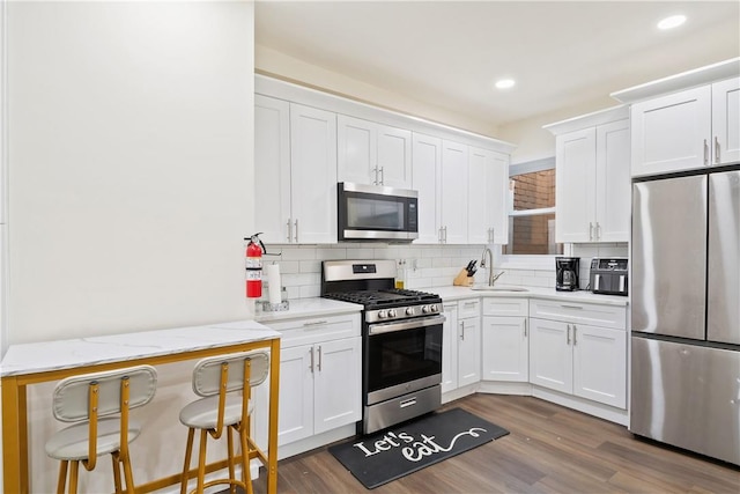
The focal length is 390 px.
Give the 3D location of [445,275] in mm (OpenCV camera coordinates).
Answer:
(813, 310, 4191)

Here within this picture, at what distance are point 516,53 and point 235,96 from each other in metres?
2.07

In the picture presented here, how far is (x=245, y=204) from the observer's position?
7.53ft

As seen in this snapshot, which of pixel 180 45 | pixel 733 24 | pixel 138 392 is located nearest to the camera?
pixel 138 392

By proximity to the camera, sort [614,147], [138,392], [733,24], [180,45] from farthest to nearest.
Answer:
[614,147] → [733,24] → [180,45] → [138,392]

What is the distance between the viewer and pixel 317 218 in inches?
115

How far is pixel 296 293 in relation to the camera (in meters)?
3.09

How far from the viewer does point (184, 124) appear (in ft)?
6.93

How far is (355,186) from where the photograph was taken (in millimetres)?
3029

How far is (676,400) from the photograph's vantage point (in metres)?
2.61

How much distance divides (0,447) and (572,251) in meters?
4.24

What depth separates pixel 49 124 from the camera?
1.78 m

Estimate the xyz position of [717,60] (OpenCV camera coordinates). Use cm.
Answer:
(261, -140, 293)

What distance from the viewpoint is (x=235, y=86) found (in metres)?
2.26

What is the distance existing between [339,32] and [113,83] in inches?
57.2

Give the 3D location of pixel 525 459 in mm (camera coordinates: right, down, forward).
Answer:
(997, 1364, 2504)

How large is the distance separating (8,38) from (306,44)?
1695mm

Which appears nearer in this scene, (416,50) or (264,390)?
(264,390)

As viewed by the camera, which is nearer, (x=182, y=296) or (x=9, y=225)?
(x=9, y=225)

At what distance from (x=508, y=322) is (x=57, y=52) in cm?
361

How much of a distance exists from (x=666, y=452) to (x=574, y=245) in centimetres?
183

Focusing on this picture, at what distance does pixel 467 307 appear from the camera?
3.52 metres

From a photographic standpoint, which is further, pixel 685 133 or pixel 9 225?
pixel 685 133
